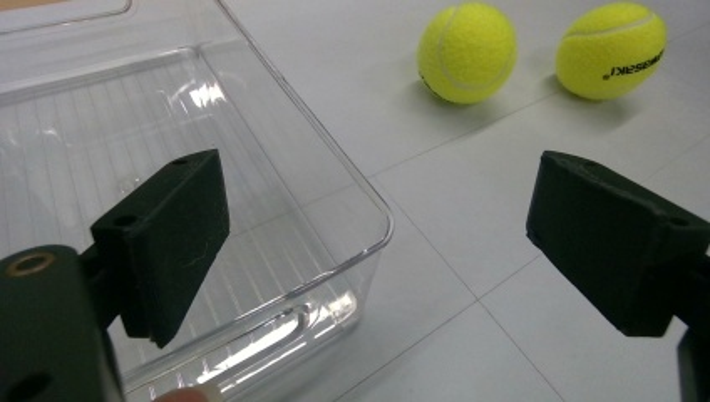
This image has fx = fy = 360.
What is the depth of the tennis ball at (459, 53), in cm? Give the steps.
True size ~ 6.2 cm
Opposite edges: (417, 53), (514, 53)
Size in the image = 514 - 417 = 97 px
Depth = focal length * true size / size in the image = 360 * 6.2 / 97 = 23.0 cm
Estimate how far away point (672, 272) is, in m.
0.066
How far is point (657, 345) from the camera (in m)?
0.170
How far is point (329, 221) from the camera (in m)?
0.196
